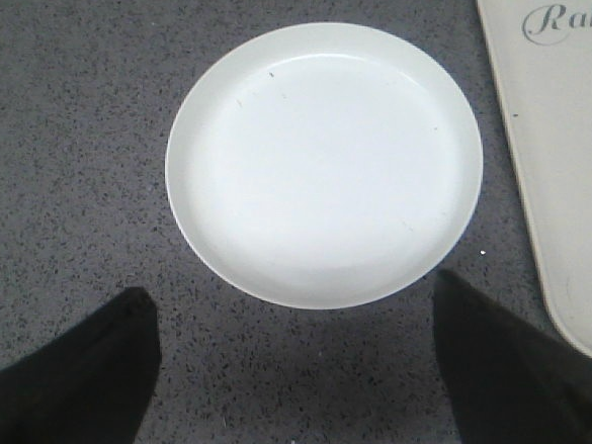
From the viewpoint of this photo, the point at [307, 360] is 27.0 cm away.
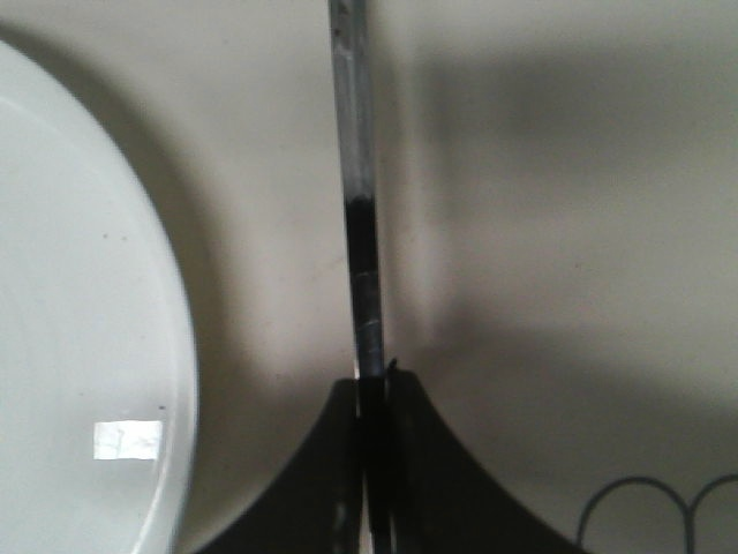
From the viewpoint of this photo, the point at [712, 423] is 12.8 cm away.
